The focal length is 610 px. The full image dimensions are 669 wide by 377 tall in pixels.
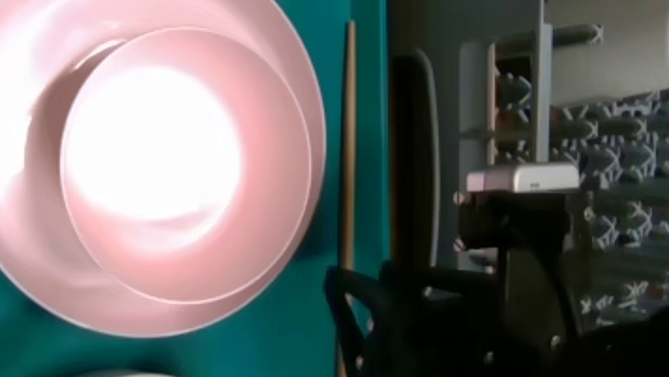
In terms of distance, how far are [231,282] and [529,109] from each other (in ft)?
0.596

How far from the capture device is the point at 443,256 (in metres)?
0.380

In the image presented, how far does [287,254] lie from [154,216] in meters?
0.070

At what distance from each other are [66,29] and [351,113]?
6.59 inches

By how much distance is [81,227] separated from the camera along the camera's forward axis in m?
0.254

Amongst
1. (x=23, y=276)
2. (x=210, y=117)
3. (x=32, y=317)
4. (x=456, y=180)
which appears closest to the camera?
(x=23, y=276)

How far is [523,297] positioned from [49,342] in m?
0.213

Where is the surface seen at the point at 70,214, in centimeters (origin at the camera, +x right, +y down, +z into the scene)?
(-10.3, 1.0, 22.8)

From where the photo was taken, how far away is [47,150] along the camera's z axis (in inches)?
10.39

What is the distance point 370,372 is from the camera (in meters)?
0.265

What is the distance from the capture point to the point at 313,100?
1.091 ft

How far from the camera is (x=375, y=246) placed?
15.13 inches

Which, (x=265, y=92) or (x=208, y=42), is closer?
(x=208, y=42)

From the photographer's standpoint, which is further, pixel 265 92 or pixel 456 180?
pixel 456 180

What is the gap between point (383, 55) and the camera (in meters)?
0.374

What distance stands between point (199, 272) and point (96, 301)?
0.051m

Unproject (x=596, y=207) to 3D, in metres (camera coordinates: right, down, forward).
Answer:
(0.203, 0.016, 0.504)

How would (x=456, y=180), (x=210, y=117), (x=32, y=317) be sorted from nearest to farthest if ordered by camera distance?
(x=32, y=317) < (x=210, y=117) < (x=456, y=180)

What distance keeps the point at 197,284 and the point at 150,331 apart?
0.034 m

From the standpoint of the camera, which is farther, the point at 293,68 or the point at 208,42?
the point at 293,68

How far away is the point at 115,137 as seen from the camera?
0.282 metres

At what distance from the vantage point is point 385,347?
253 millimetres

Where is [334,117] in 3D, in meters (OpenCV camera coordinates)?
(-0.001, -0.042, 0.369)
